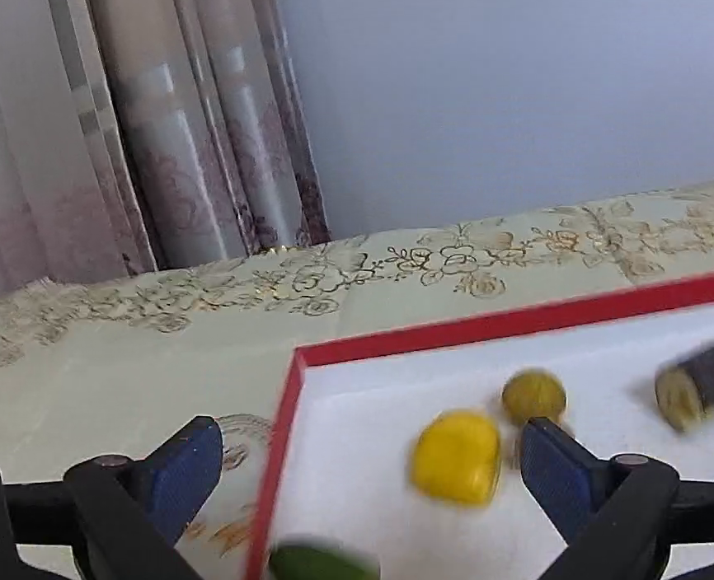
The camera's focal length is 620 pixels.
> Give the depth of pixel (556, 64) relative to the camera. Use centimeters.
99.8 cm
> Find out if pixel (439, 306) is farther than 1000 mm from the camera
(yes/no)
No
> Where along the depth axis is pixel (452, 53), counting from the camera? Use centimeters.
106.9 cm
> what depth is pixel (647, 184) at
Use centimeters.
103.3 cm
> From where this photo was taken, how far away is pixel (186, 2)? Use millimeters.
860 mm
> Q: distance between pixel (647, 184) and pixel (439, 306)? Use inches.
31.7 in
